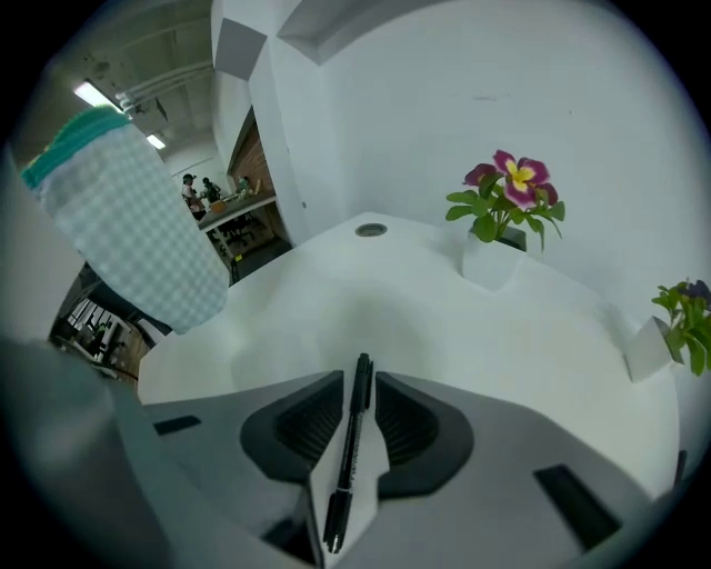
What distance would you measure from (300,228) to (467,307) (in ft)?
2.77

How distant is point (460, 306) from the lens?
17.2 centimetres

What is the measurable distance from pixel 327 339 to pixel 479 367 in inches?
5.77

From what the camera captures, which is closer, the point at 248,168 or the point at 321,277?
the point at 321,277

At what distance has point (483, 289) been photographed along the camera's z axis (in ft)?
0.60

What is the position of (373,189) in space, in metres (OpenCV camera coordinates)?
(0.058, -0.359, 0.563)

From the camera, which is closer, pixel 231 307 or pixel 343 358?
pixel 343 358

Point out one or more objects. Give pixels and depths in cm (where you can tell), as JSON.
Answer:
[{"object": "white table", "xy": [367, 295], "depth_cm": 20.7}, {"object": "black pen", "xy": [347, 468]}, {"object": "flower pot", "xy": [494, 261], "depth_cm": 15.4}, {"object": "pencil pouch", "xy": [134, 212]}]

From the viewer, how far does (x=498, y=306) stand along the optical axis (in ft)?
0.53

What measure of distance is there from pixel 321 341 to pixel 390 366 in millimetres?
73

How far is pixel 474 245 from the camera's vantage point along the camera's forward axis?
0.16m

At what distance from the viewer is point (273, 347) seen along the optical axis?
0.17 meters

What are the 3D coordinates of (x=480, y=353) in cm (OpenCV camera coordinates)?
(11.2, 6.1, 12.7)

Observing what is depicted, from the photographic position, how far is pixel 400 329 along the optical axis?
16.3cm

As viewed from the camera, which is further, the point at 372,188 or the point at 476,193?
the point at 372,188

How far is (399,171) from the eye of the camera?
447 mm

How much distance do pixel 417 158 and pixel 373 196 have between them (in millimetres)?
228

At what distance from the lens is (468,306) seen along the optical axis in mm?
169
